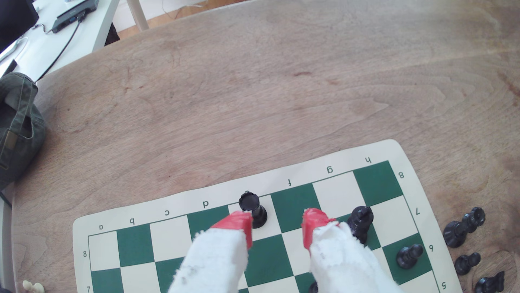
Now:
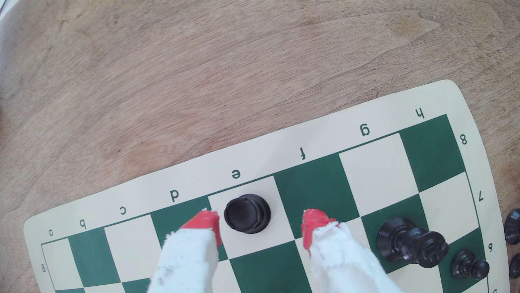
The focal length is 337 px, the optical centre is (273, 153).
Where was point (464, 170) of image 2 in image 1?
[402, 194]
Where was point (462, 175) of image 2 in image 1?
[400, 197]
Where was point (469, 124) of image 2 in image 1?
[406, 166]
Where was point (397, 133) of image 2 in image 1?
[351, 171]
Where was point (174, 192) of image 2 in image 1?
[205, 202]
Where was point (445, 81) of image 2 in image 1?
[389, 140]
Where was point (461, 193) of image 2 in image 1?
[401, 209]
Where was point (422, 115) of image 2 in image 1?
[369, 161]
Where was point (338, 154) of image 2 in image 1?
[312, 183]
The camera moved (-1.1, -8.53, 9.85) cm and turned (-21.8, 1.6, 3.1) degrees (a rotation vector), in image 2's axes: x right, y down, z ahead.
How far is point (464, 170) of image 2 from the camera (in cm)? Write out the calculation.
Same point in image 1: (402, 194)
Lens distortion: too large to triangulate
Depth by eye ≈ 17.4 cm
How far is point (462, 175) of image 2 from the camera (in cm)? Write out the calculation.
Same point in image 1: (400, 197)
Lens distortion: too large to triangulate
Depth by eye ≈ 17.4 cm
